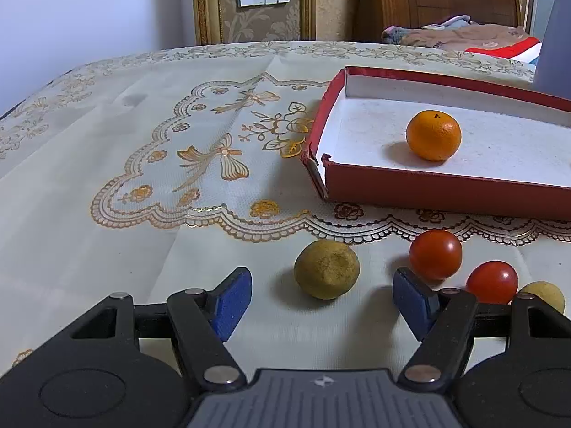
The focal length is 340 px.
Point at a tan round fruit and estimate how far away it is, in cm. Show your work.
Location: (327, 268)
Edges: (304, 291), (348, 247)
Span in pixels = √((348 − 304)² + (291 − 247)²) = 62 px
Real span ≈ 2.9 cm
Depth = focal length × real span ÷ span in pixels = 340 × 2.9 ÷ 62 = 15.9 cm
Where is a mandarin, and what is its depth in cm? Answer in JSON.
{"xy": [434, 131], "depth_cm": 24.2}
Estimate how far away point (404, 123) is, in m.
0.311
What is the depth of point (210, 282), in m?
0.160
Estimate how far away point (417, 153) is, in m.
0.254
